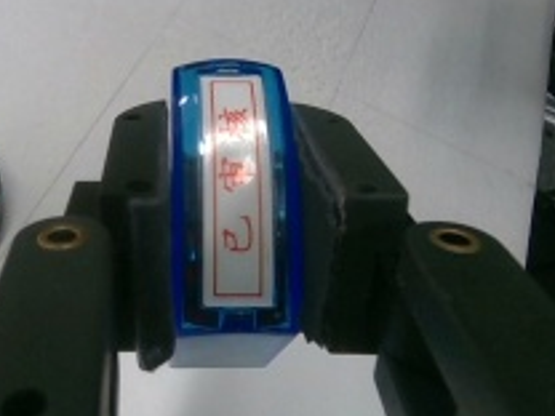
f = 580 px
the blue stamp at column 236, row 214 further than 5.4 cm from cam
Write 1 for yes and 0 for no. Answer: 1
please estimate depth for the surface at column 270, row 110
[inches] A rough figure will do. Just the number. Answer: 4
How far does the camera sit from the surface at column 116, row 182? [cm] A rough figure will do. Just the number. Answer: 8
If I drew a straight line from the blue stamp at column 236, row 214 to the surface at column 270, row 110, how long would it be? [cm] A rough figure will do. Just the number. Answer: 2
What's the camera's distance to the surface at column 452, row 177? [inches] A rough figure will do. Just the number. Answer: 11
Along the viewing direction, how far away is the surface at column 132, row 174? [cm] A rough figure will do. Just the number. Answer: 9
